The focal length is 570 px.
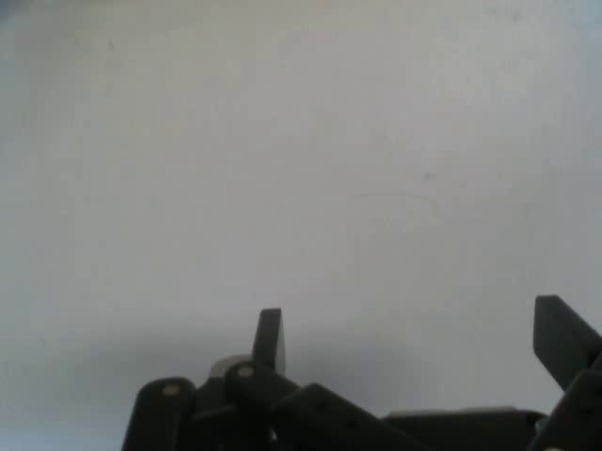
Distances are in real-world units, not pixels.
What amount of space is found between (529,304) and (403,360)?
0.259ft

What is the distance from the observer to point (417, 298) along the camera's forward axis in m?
0.33

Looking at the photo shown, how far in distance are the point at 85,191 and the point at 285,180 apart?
120 millimetres

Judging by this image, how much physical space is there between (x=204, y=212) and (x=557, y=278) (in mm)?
207

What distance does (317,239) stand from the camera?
1.097 ft

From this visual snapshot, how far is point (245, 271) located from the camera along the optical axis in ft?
1.11

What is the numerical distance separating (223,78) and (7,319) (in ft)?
0.65

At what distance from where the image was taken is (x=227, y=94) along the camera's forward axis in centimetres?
33.0

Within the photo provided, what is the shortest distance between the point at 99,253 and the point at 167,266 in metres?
0.04

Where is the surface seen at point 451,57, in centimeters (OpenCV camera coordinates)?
(8.4, -9.4, 32.0)

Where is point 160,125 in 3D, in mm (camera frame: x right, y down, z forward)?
(-83, -58, 334)

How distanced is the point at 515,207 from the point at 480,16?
0.355 feet

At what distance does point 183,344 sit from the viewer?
13.62 inches

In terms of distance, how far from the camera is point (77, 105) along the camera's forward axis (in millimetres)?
336

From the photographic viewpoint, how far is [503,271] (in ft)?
1.08

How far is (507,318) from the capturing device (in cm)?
33.1

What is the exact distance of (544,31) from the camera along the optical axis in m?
0.32

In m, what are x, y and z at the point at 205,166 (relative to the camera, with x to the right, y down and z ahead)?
(-0.057, -0.034, 0.335)
